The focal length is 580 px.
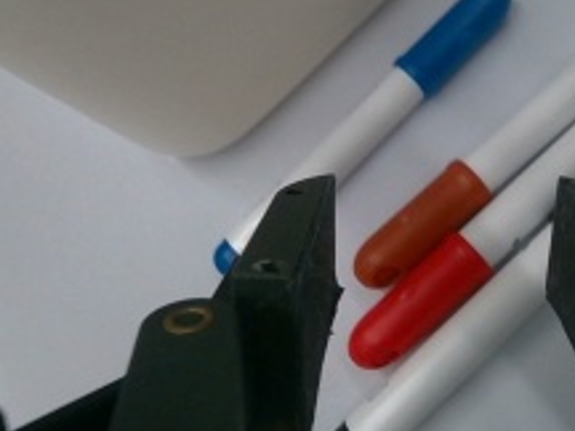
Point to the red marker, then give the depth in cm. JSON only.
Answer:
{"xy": [517, 214], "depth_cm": 16.0}

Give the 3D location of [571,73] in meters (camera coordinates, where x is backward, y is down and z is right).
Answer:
(-0.165, -0.044, 0.087)

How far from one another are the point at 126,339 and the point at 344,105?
0.11 m

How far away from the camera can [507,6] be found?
0.608 ft

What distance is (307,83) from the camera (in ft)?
0.72

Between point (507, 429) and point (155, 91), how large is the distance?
0.14 m

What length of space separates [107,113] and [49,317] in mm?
92

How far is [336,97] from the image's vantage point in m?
0.21

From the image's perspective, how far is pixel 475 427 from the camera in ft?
0.52

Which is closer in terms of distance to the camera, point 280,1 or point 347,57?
point 280,1

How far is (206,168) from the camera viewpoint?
0.748 feet

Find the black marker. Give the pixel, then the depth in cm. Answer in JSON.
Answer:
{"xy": [491, 312], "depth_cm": 15.5}

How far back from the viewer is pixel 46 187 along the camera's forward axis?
0.26 m

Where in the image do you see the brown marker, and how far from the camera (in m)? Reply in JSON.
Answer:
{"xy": [517, 137], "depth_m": 0.166}

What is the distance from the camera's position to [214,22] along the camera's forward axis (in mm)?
168

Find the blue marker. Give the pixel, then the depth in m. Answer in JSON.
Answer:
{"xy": [384, 118], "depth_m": 0.191}

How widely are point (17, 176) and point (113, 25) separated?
13.9 centimetres

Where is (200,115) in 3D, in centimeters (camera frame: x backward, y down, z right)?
(-19.8, -3.3, -2.8)

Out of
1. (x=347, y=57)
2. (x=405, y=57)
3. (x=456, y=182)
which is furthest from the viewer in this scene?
(x=347, y=57)

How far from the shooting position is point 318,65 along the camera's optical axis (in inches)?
8.66
